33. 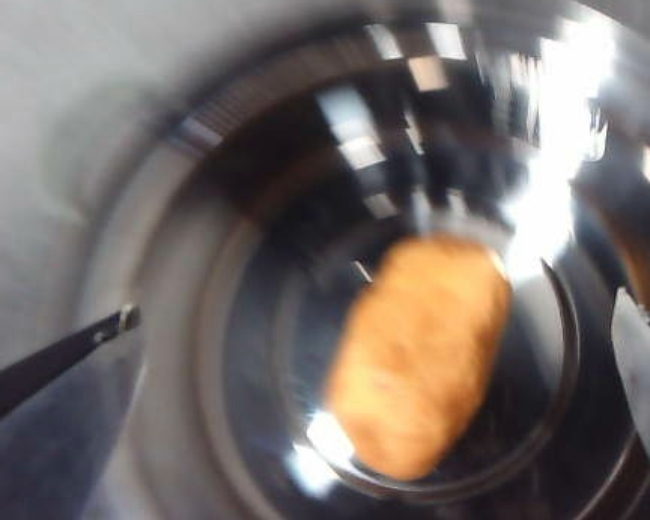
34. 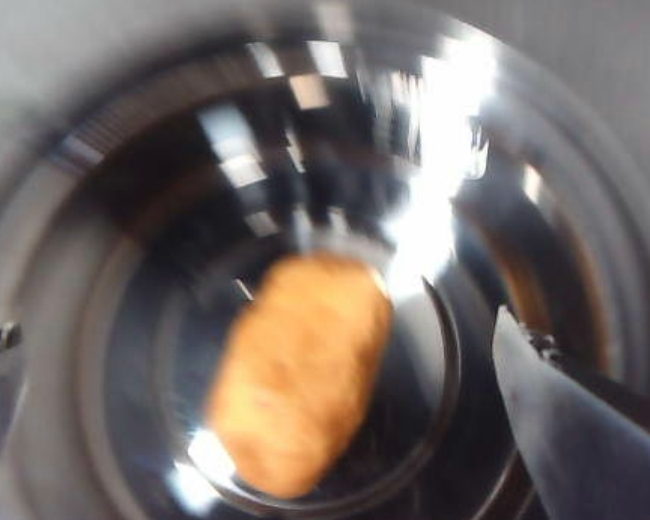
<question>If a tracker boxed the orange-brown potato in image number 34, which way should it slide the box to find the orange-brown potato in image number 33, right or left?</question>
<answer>right</answer>
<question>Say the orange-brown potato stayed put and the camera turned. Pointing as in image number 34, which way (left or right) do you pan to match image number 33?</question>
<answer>left</answer>
